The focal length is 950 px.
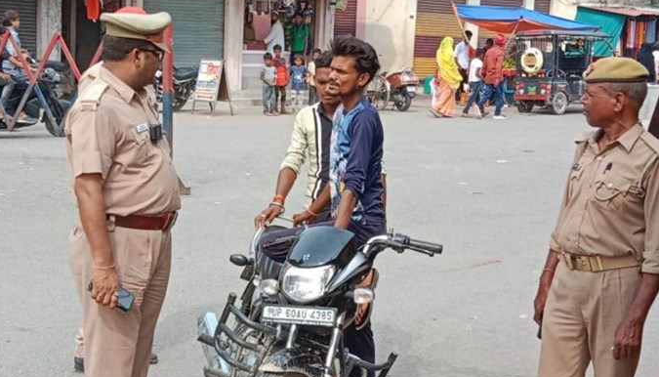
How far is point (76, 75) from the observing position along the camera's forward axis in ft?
44.1

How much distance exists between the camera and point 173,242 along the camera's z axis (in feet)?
25.5

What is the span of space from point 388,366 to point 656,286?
1.23 meters

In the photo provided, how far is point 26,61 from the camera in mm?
13670

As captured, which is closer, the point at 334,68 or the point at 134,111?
the point at 134,111

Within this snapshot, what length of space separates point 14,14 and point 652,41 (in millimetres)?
22231

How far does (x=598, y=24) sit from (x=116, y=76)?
1117 inches

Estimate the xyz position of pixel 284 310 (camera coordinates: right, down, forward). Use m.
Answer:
(-0.17, 0.46, 3.61)

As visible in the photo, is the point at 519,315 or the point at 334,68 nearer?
the point at 334,68

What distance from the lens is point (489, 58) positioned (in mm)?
20368

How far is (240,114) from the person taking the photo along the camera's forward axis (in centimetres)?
1894

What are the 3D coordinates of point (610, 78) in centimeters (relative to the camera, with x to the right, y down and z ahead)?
(105, -41, 356)

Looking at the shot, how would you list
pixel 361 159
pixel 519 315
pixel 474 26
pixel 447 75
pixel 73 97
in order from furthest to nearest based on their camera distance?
pixel 474 26 > pixel 447 75 > pixel 73 97 > pixel 519 315 > pixel 361 159

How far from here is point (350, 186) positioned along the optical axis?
4238 millimetres

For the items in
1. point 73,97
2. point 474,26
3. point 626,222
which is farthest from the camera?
point 474,26

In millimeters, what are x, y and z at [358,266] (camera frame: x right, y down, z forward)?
(117, 310, 3797)

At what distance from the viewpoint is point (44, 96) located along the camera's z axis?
44.0 feet

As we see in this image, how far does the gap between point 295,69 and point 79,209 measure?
16.7 m

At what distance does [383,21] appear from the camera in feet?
85.0

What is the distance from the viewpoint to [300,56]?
22.5 meters

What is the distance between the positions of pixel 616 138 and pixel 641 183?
223 mm

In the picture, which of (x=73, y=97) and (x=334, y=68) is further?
(x=73, y=97)

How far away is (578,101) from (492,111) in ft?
7.07
